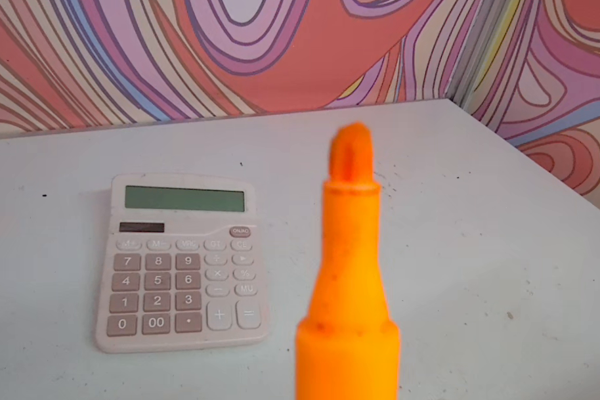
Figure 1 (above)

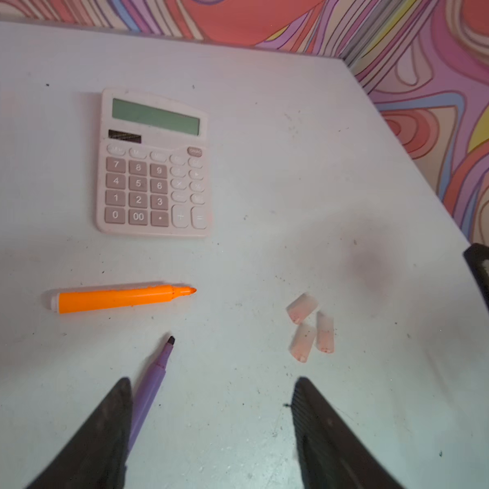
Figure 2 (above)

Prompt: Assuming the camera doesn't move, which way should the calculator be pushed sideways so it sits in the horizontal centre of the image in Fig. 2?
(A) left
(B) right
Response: B

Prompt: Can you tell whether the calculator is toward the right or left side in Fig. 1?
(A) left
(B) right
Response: A

